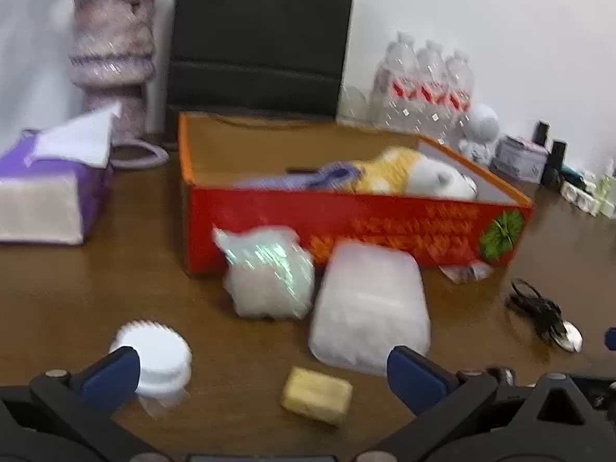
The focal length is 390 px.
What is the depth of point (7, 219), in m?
0.268
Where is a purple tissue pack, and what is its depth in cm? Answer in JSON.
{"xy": [38, 191], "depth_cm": 26.3}
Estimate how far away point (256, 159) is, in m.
0.468
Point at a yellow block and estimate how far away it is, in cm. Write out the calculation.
Pixel: (318, 395)
Edge pixels: (283, 386), (349, 406)
Size in the image = sqrt((349 - 283)^2 + (406 - 386)^2) = 69 px
Real size: about 3.4 cm
Distance from the camera = focal length * real size / size in the image = 390 * 3.4 / 69 = 19.2 cm
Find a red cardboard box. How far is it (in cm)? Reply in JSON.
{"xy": [350, 221], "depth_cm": 27.2}
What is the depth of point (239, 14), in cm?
46.3
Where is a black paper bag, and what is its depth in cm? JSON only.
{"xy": [262, 30], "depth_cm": 47.9}
